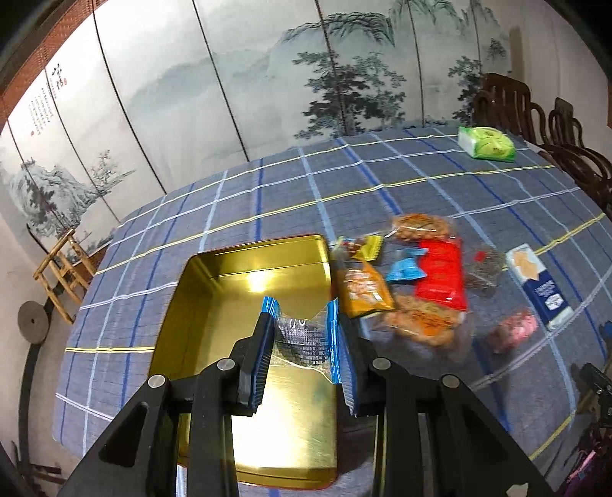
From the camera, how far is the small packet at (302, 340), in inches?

about 4.6 in

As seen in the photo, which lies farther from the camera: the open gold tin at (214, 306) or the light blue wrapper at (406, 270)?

the open gold tin

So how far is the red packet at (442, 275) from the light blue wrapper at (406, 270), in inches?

about 1.7 in

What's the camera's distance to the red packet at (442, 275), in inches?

about 8.7 in

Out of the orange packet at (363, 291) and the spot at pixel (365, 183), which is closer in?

the orange packet at (363, 291)

